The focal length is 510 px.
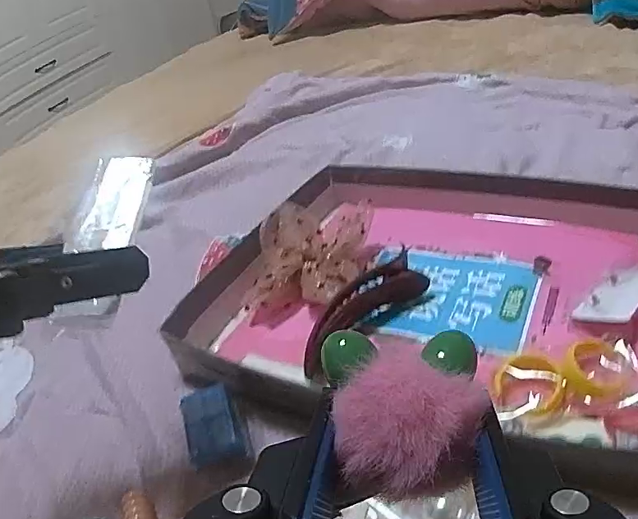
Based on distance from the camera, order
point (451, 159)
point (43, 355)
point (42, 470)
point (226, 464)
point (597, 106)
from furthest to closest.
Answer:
point (597, 106) → point (451, 159) → point (43, 355) → point (42, 470) → point (226, 464)

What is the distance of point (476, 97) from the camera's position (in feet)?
1.95

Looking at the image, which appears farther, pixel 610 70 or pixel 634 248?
pixel 610 70

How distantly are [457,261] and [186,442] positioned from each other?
218 millimetres

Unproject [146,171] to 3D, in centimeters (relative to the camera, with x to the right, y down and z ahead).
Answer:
(-8.0, -4.0, 21.9)

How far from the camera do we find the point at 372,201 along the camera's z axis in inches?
17.27

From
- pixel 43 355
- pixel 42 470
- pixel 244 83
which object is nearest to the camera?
pixel 42 470

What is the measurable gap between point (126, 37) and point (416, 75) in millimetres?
2223

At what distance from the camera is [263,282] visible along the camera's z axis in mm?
347

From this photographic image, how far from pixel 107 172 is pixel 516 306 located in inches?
9.60

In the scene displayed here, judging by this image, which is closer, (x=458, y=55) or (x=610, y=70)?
(x=610, y=70)

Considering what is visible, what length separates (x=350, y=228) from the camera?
1.182 feet

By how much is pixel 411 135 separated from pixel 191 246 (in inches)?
10.30

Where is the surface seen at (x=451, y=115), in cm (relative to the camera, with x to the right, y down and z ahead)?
(15.1, -17.1, 56.0)

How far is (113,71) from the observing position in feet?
7.68

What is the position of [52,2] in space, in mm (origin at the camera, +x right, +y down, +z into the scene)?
(-1329, -1212, 1942)

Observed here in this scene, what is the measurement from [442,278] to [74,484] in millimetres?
279

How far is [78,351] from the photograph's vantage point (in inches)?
14.26

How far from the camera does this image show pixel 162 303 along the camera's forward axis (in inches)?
15.51

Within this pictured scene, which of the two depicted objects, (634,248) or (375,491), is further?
(634,248)

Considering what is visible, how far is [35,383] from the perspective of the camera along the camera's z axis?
35.4 centimetres

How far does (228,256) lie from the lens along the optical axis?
0.36 metres

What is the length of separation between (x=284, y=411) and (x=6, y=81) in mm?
2318
